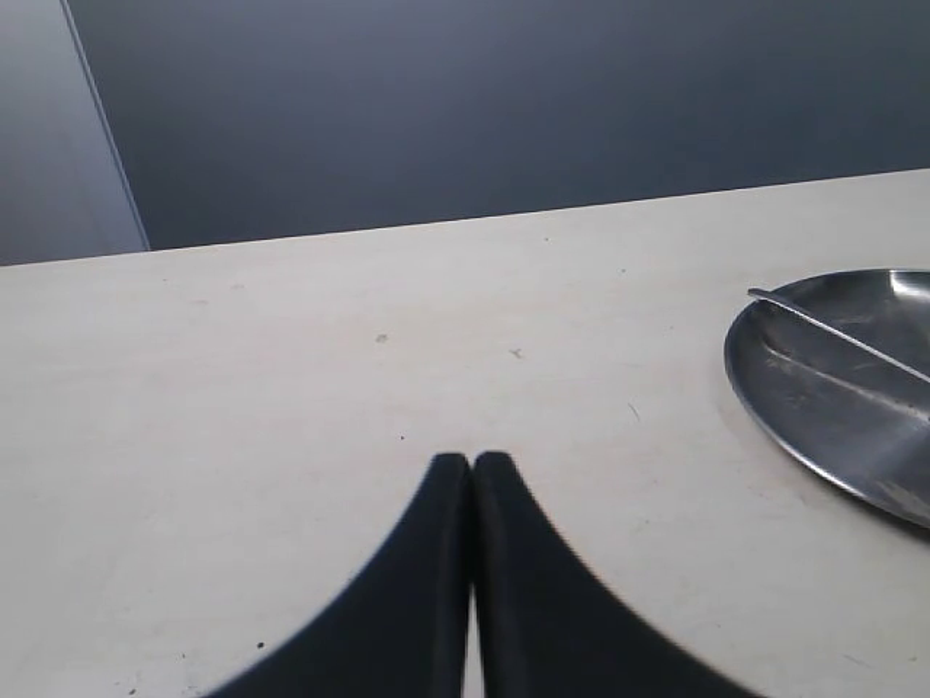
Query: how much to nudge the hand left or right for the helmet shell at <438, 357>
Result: no helmet shell visible
